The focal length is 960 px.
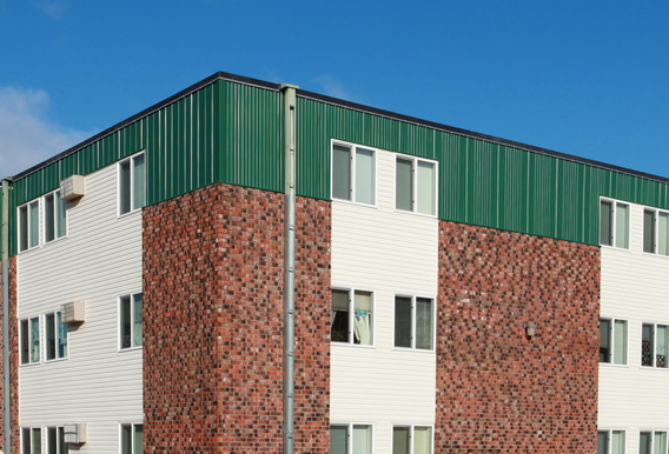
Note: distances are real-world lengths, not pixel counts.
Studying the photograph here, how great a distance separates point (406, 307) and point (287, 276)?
360 centimetres

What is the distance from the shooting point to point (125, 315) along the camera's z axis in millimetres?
22442

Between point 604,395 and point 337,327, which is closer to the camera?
point 337,327

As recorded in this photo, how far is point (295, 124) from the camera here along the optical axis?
20.9 m

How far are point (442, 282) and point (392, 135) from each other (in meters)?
3.73

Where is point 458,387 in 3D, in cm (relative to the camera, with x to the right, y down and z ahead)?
(299, 389, 2318)

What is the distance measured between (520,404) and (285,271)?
25.4 feet

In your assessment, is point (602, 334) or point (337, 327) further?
point (602, 334)

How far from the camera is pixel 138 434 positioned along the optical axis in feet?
71.3

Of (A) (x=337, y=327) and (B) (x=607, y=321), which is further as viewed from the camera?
(B) (x=607, y=321)

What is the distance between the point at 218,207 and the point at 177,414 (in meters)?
4.59

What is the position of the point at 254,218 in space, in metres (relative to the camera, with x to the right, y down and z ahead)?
(-1.68, -0.18, 20.12)

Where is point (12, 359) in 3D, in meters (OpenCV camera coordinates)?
(-9.29, 3.81, 26.93)

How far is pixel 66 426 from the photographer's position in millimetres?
23987

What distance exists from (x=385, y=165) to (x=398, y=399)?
5.45m

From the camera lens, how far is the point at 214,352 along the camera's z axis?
1934cm

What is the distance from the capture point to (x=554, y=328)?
2531cm

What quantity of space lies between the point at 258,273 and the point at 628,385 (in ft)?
40.7

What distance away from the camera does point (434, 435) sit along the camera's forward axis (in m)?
22.7

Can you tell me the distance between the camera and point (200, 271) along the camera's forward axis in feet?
65.7

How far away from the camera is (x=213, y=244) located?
1970 cm
